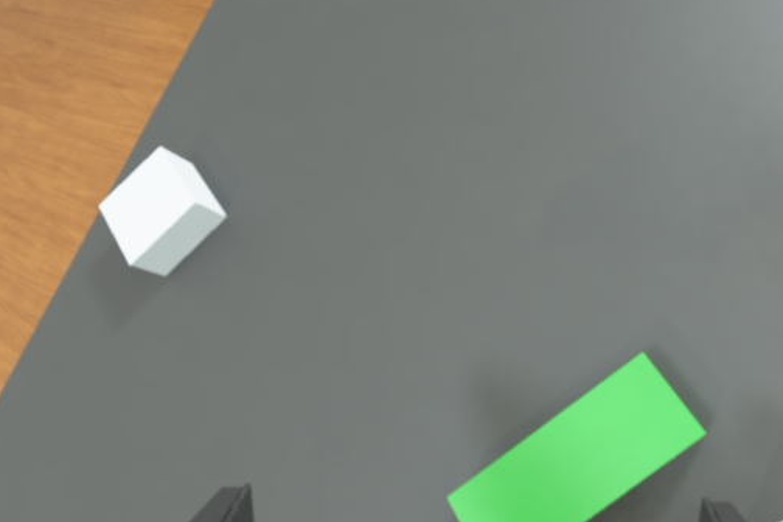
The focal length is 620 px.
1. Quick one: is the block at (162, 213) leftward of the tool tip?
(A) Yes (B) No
A
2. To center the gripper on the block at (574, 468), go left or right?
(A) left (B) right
B
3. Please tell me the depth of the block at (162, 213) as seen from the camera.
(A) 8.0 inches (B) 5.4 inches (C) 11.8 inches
C
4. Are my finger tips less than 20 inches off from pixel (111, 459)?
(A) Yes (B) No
A
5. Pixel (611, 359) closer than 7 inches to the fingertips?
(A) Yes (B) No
A
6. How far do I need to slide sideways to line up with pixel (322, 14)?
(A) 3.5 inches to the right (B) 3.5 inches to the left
B
